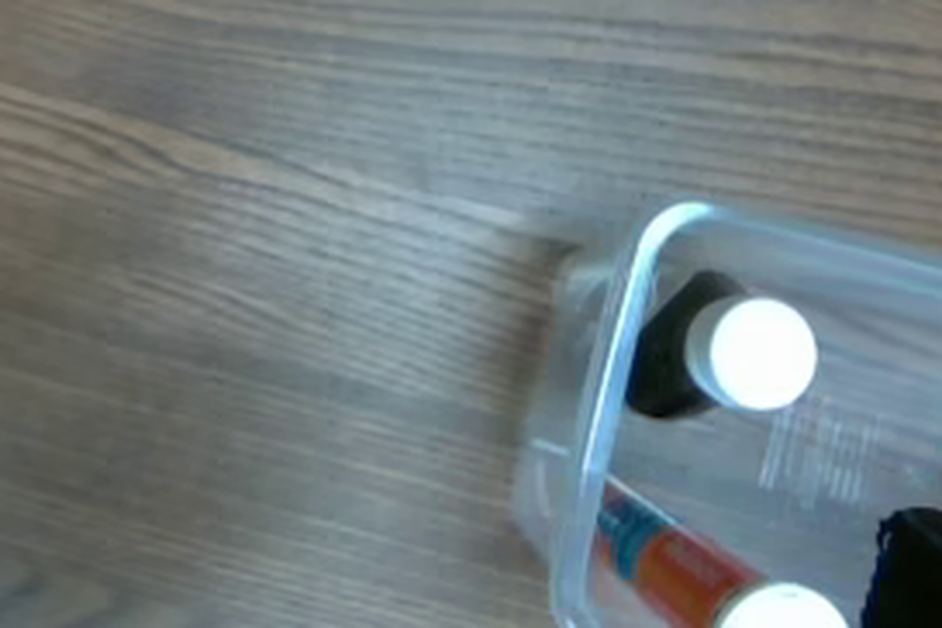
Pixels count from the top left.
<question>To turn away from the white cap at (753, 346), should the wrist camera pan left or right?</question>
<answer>Left</answer>
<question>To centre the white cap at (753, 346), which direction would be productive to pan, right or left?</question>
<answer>Right</answer>
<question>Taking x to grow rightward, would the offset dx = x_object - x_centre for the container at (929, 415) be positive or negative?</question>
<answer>Positive</answer>
